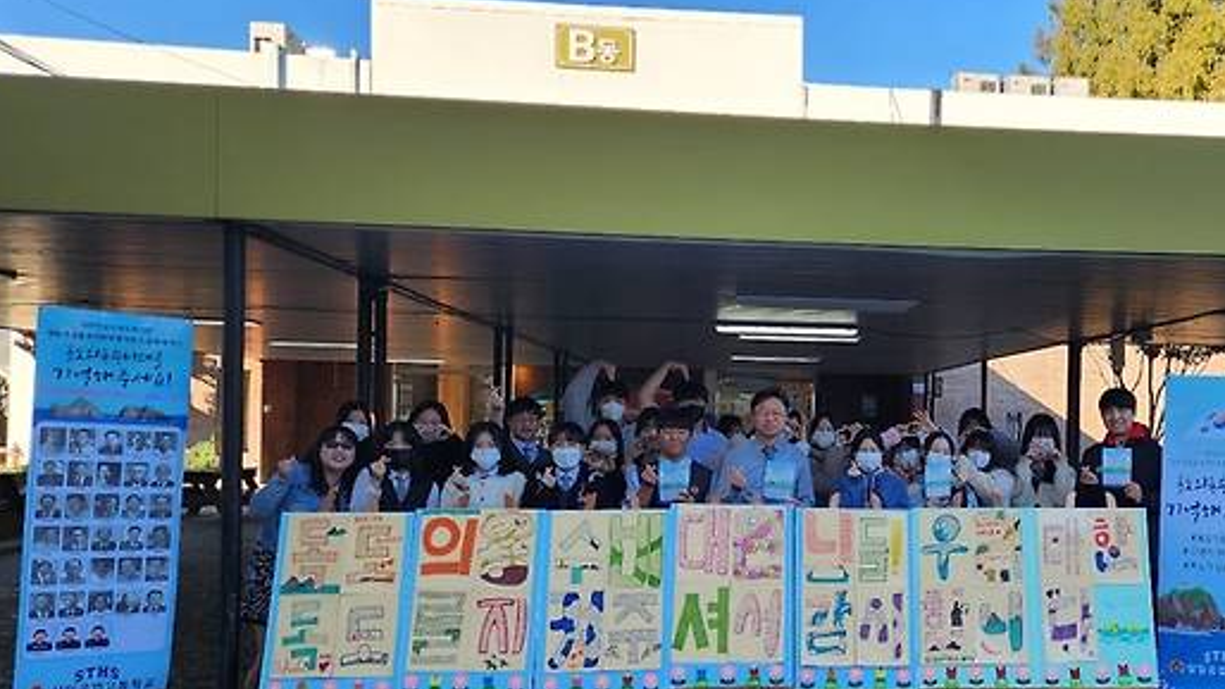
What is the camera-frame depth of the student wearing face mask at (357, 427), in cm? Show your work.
Edge pixels: (340, 405), (371, 455)
Actual span across the line of sight: about 33.8 cm
Span in pixels = sqrt((371 - 340)^2 + (455 - 405)^2) = 59 px
Focal length: about 1200 px
Distance from the camera = focal length * actual span / span in pixels = 1200 * 33.8 / 59 = 687.5 cm
